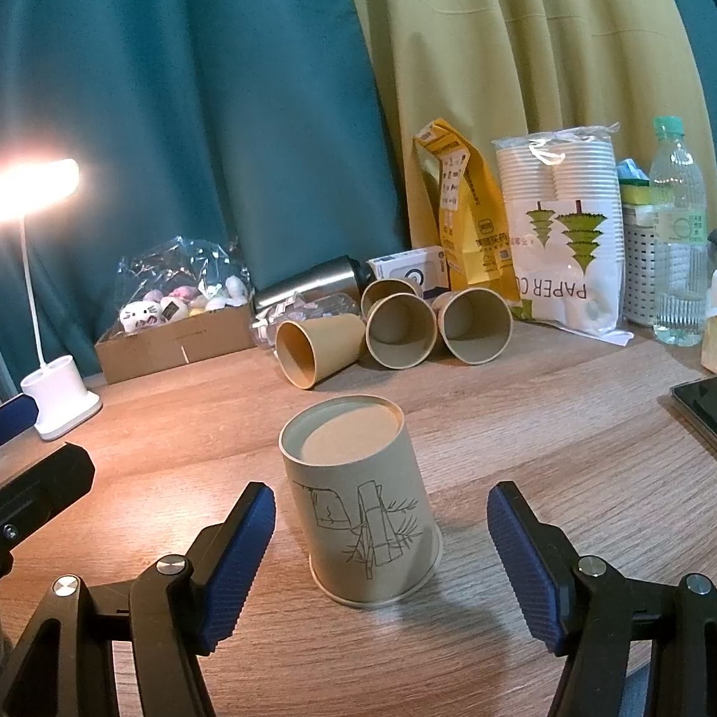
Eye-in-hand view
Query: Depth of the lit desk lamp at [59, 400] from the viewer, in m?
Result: Roughly 0.384 m from the viewpoint.
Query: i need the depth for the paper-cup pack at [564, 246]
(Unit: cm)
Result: Close to 35.9 cm.
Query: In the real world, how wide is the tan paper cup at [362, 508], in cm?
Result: That'd be about 5.6 cm.
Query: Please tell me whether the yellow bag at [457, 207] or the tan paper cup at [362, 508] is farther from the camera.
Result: Farther: the yellow bag
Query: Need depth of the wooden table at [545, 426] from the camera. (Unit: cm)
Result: Somewhere near 26.7 cm.
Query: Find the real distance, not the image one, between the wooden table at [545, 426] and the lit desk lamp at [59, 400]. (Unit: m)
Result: Around 0.553 m, point to point.
